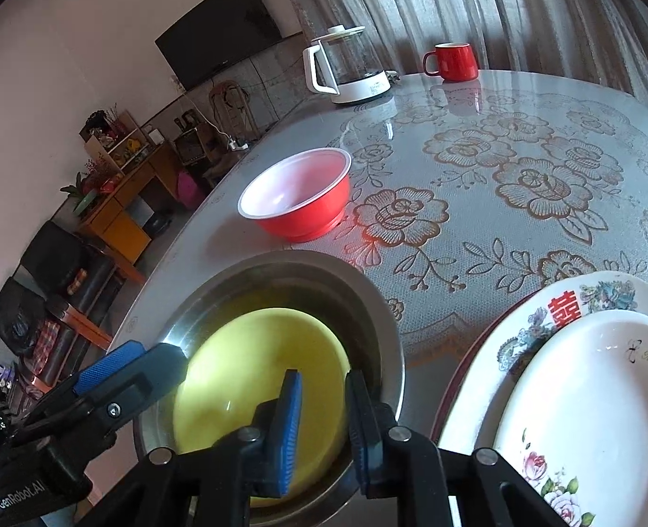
- Of the two, the larger patterned plate @ (564,297) and point (552,267), which is closest to the camera?
= larger patterned plate @ (564,297)
- how far the metal basin @ (376,311) from point (148,120)
In centimetres, please. Number only.
= 319.9
- Looking at this photo, what's the depth of the metal basin @ (376,311) (centimetres)? Number only.
= 13.7
